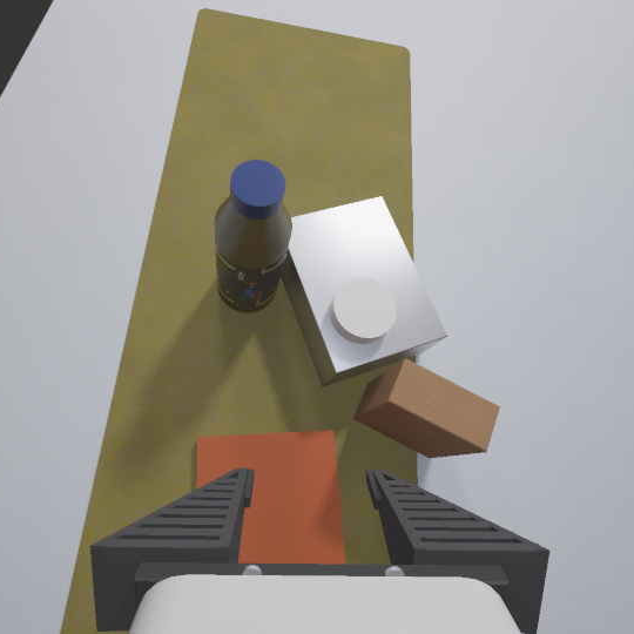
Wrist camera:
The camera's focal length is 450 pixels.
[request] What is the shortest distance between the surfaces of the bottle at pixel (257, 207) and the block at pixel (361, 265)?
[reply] 0.005 m
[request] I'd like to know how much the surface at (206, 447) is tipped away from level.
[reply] 0 deg
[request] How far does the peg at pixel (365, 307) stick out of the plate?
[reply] 0.014 m
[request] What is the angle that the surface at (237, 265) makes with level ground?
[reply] 90 deg
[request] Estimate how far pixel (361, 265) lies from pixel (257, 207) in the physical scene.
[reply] 0.121 m
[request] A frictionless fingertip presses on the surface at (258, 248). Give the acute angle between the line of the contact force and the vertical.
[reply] 67 deg
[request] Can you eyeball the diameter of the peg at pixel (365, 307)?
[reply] 0.045 m
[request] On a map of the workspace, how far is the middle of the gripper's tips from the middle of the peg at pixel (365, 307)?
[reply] 0.125 m
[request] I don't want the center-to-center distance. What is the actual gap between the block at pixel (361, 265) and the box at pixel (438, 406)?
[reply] 0.009 m
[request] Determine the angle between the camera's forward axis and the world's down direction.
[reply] 23 deg
